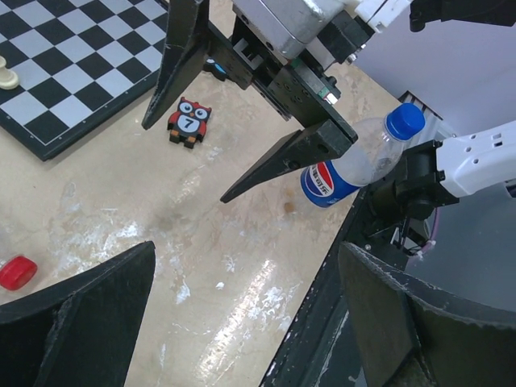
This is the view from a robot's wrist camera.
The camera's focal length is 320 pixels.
Could you tell me the width of the blue cap? Spell it out. three centimetres
Estimate the camera's range to the chessboard. Spell it out. forty-three centimetres
